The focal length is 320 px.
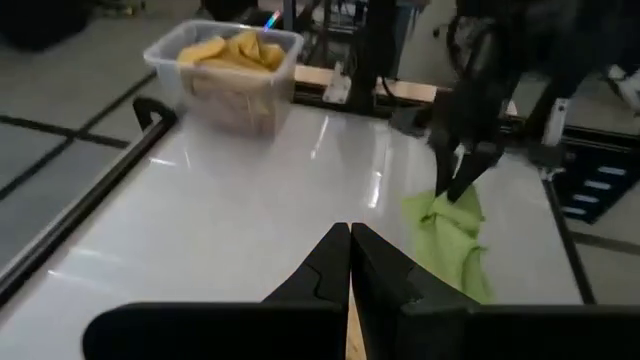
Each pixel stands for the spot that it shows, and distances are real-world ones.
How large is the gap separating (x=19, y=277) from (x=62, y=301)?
70 millimetres

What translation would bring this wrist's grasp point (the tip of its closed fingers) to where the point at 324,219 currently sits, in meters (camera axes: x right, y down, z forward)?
(-0.007, 0.040, 0.407)

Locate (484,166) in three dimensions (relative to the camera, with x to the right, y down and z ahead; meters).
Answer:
(0.175, -0.017, 0.348)

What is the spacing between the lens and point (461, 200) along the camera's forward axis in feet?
1.204

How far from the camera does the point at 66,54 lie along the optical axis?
263.3 centimetres

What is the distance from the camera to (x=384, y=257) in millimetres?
78

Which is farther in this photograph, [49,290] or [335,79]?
[335,79]

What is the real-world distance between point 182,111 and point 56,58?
111.32 inches

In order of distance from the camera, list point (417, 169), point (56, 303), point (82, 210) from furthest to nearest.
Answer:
point (417, 169)
point (82, 210)
point (56, 303)

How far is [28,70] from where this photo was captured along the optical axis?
2.430 m

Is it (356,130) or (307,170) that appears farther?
(356,130)

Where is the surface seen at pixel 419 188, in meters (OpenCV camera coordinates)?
(0.173, 0.010, 0.575)

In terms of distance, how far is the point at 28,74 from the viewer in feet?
7.863

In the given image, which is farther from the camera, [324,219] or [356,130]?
[356,130]

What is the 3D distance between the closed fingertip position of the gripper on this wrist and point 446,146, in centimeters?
28.4

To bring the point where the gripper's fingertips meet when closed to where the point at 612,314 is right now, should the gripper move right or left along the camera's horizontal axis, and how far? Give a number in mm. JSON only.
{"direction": "right", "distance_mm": 21}

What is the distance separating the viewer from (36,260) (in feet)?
1.416

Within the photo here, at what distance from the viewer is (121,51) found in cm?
272.7

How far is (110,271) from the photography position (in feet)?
1.427

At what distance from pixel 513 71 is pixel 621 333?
1.122 feet

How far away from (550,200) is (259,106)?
0.544 meters

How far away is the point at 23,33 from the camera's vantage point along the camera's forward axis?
2552 millimetres

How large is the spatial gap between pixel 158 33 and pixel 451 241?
3.450m

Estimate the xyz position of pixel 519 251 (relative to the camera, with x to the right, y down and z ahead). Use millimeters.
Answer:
(302, 105, 492)

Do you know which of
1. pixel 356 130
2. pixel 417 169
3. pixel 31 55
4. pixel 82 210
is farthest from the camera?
pixel 31 55

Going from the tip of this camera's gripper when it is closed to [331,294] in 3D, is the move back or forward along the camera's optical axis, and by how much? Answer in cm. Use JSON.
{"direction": "back", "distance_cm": 4.9}

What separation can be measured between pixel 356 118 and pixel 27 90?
8.807 feet
